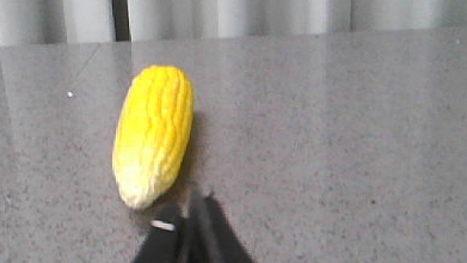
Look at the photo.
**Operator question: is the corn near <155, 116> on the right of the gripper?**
Nope

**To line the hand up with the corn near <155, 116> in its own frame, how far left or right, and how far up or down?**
Left: 0.021 m and down: 0.081 m

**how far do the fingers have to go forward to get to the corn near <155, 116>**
0.250 m

